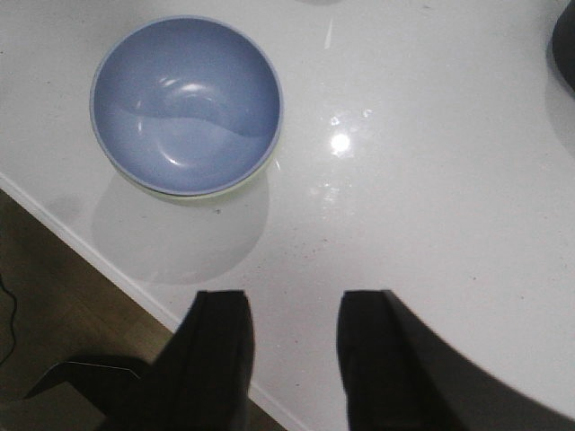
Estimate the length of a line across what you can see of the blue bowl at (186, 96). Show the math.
Real size: about 13.4 cm
Opposite edges: (91, 105), (280, 105)
Size in pixels = 280 - 91 = 189 px
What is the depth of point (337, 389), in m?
0.31
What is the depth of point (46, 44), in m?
0.43
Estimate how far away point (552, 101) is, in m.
0.42
